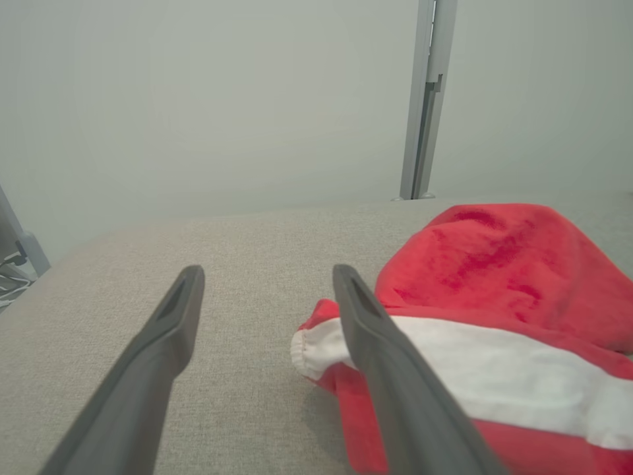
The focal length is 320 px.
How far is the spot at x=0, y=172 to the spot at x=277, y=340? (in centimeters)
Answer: Best guess: 81 cm.
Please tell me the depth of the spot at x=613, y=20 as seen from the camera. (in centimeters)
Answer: About 70 cm from the camera.
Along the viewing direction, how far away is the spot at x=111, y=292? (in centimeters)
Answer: Approximately 30 cm.
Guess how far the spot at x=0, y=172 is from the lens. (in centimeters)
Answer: The depth is 63 cm.
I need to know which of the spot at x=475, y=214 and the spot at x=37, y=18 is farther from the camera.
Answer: The spot at x=37, y=18 is farther.
